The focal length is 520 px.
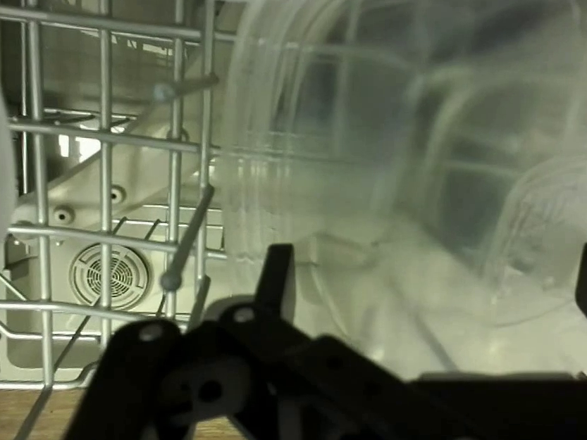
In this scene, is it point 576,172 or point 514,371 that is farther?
point 514,371

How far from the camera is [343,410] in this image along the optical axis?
0.081 meters

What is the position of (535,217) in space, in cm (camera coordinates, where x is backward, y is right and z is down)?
(-14.2, 7.0, -0.1)

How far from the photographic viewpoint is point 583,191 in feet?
0.463

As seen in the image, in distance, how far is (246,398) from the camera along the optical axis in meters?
0.119

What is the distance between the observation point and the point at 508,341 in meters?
0.160

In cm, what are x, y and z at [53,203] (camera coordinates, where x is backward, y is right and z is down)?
(-23.7, -10.4, -0.7)

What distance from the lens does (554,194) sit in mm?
140

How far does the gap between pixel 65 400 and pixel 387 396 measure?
88.0 cm

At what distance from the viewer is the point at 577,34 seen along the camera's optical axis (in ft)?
0.414

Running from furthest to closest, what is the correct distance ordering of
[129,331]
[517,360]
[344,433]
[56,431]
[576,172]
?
[56,431] → [517,360] → [576,172] → [129,331] → [344,433]

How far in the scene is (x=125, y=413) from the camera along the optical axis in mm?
89

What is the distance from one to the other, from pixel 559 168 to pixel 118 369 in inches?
4.72

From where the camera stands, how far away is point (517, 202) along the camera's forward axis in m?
0.140

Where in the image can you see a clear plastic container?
(382, 138)

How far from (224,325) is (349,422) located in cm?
4.2

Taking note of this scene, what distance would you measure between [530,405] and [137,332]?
7.7cm

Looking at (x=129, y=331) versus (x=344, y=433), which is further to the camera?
(x=129, y=331)
